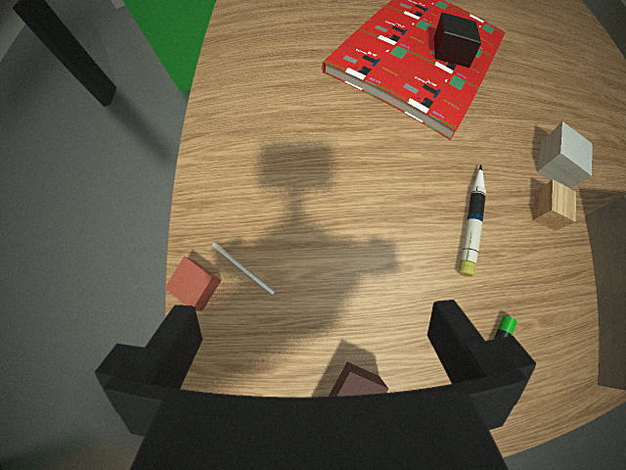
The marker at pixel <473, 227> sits 225 mm from the camera.
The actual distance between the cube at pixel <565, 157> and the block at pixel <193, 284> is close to 345 mm.
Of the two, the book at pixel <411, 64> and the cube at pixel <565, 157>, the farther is the book.
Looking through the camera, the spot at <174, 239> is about 253 mm away.
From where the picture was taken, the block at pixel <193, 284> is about 221 mm away.
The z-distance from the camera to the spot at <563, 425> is 183 mm.
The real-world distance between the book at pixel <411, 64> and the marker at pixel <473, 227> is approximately 178 mm.
